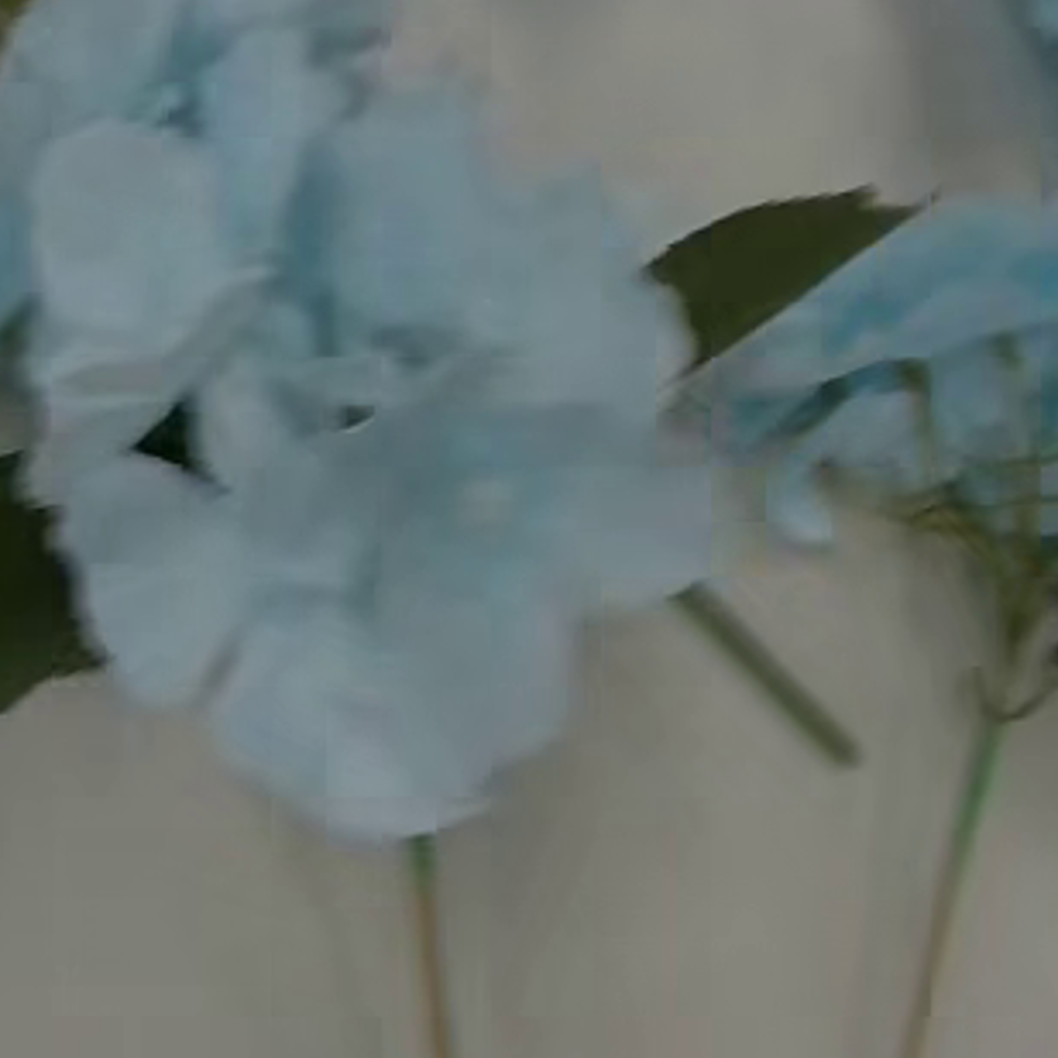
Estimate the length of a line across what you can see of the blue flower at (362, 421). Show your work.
Actual span ≈ 9.4 cm
Edge pixels: (323, 148), (421, 831)
Span in the image = sqrt((421 - 323)^2 + (831 - 148)^2) = 690 px
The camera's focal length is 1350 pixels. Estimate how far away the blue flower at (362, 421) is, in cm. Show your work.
Depth = focal length * actual span / span in the image = 1350 * 9.4 / 690 = 18.4 cm
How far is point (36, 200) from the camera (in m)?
0.171
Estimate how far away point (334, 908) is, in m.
0.259
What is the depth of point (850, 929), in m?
0.315
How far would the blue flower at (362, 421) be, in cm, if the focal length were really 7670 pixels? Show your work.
Depth = focal length * actual span / span in the image = 7670 * 9.4 / 690 = 104.5 cm
